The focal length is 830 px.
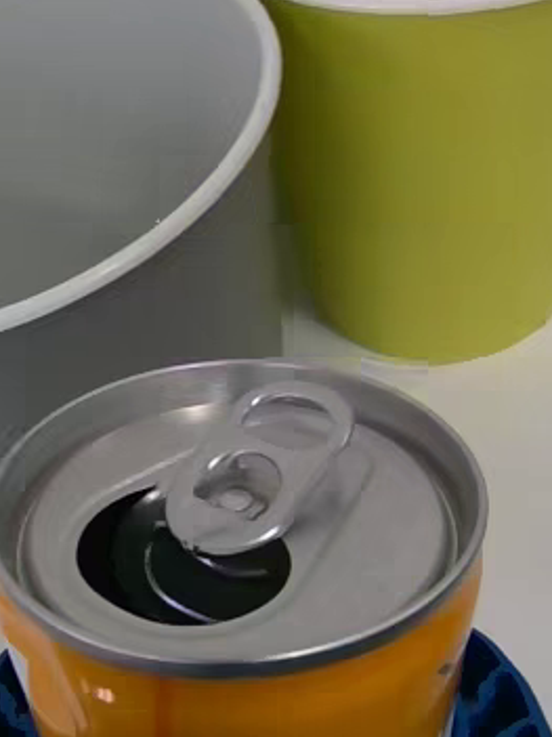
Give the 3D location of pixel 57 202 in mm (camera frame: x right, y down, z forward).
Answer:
(-108, -82, 406)

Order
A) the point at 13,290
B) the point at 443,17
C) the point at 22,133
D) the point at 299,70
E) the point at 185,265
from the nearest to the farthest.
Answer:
the point at 185,265 < the point at 443,17 < the point at 299,70 < the point at 22,133 < the point at 13,290

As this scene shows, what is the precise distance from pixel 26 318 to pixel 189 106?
0.543ft

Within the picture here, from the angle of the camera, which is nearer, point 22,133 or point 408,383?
point 22,133

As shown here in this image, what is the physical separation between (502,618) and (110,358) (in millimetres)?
229

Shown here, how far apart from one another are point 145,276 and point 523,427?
270mm

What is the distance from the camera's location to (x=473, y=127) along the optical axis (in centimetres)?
31.6

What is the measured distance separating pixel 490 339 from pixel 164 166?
0.643ft

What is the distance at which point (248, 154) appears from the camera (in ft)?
0.777

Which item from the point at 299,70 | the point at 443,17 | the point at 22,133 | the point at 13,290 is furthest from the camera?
the point at 13,290

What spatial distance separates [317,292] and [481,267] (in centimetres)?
11.0

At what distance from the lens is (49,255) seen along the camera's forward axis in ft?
1.397

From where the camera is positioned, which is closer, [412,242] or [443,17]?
[443,17]

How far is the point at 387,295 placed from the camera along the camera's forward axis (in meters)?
0.417

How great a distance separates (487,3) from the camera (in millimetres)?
266

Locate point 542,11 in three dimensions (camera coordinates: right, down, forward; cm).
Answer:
(8.8, -11.8, 27.2)

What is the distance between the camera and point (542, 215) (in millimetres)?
375

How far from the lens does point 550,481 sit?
0.414 meters

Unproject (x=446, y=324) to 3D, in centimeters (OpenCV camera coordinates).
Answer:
(8.8, -2.3, 43.0)

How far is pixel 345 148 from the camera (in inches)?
13.32

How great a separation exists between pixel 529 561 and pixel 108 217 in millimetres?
265

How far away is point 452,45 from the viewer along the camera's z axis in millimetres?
279
